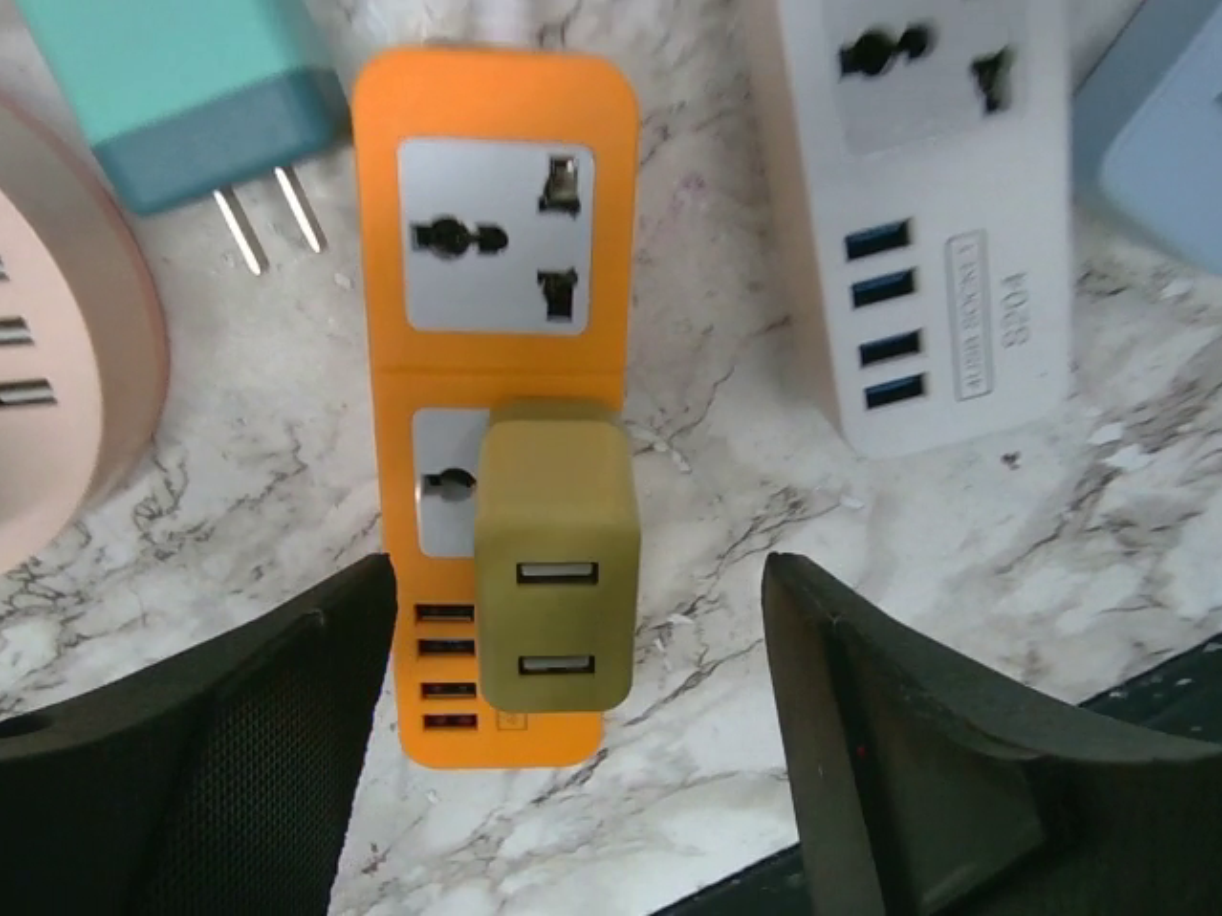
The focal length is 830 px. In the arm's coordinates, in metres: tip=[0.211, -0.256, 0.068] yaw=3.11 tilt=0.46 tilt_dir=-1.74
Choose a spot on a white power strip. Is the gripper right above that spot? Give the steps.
White power strip: at (920, 209)
Where the gripper would land: (579, 570)
Offset right in the image ≈ 0.064 m
Offset up in the image ≈ 0.060 m
Image right, in the arm's axes = (cos(yaw), sin(yaw)) = (cos(3.11), sin(3.11)) = (-1.000, 0.032)
Image up, in the arm's axes = (-sin(yaw), cos(yaw)) = (-0.032, -1.000)
Move = offset right × image right + offset up × image up = 0.064 × (-1.000, 0.032) + 0.060 × (-0.032, -1.000) = (-0.066, -0.058) m
Target = tip + move = (0.211, -0.256) + (-0.066, -0.058) = (0.145, -0.314) m
Distance to move = √((-0.066)² + (-0.058)²) = 0.088 m
Lined up (within 0.02 m)? 0.088 ≥ 0.02, so no
